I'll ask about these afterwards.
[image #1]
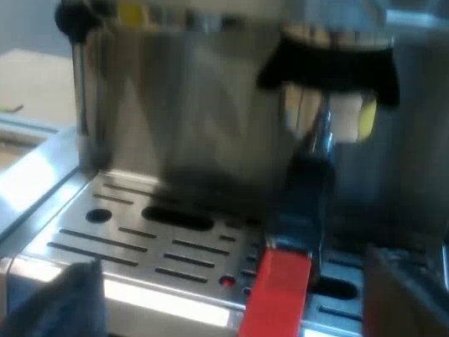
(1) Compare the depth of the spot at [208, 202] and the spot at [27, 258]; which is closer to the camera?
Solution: The spot at [27, 258].
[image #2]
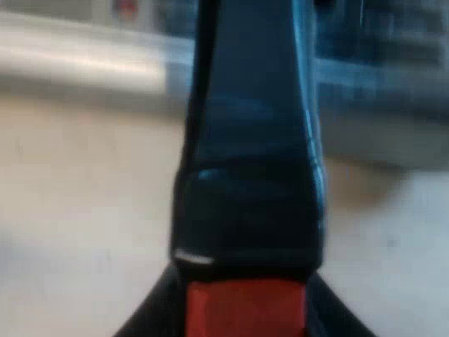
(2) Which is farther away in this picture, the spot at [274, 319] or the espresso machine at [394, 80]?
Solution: The espresso machine at [394, 80].
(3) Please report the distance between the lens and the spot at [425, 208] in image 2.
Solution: 0.252 m.
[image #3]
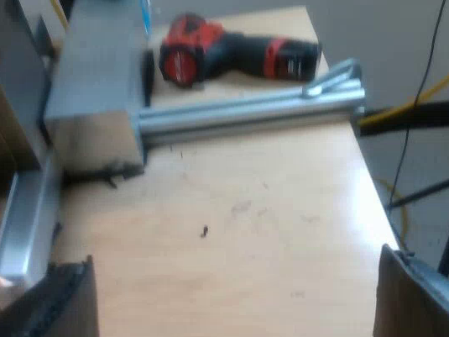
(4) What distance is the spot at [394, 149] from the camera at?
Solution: 1.690 m.
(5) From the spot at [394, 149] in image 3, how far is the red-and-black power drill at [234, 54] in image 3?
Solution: 1.184 m.
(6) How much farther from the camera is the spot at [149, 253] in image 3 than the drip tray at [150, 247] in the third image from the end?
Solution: 0.101 m.
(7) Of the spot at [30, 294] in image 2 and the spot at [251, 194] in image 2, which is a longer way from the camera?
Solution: The spot at [30, 294] in image 2.
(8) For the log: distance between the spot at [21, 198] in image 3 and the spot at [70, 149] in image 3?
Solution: 0.085 m.
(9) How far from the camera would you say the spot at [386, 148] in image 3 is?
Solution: 1.697 m.
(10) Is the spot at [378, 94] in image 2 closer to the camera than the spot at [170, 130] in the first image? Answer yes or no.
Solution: Yes.
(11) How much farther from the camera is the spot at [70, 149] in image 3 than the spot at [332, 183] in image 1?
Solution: 0.244 m.
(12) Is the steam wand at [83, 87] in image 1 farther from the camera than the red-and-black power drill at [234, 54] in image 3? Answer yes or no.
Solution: No.
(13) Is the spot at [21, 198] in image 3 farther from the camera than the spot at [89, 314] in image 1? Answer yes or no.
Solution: Yes.
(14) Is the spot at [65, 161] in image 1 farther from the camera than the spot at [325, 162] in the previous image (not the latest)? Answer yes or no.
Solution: Yes.
